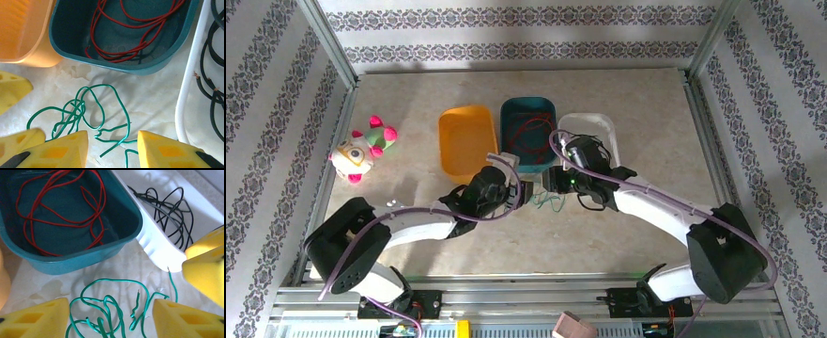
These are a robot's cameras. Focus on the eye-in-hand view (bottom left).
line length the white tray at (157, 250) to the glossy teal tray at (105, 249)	4 inches.
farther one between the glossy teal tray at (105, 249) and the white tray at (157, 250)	The white tray.
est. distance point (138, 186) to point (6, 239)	12 inches.
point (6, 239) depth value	5 inches.
